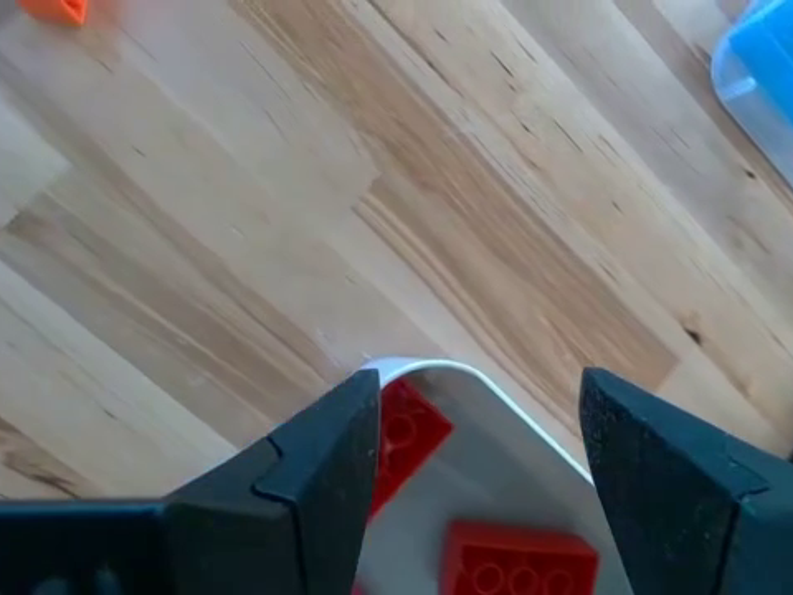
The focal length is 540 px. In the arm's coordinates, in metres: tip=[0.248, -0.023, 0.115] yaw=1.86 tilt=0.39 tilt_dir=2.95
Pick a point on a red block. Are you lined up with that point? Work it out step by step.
Red block: pixel (503, 561)
Where the gripper would land: (402, 337)
Error right in the image ≈ 0.043 m
Error up in the image ≈ -0.097 m
Image right, in the arm's axes = (cos(yaw), sin(yaw)) = (cos(1.86), sin(1.86)) = (-0.285, 0.958)
Image up, in the arm's axes = (-sin(yaw), cos(yaw)) = (-0.958, -0.285)
Move = error right * image right + error up * image up = 0.043 * (-0.285, 0.958) + (-0.097) * (-0.958, -0.285) = (0.081, 0.069) m
Goal = tip + move = (0.248, -0.023) + (0.081, 0.069) = (0.329, 0.046) m
Distance to move = sqrt(0.081^2 + 0.069^2) = 0.106 m
Lined up (within 0.02 m)? 0.106 >= 0.02, so no
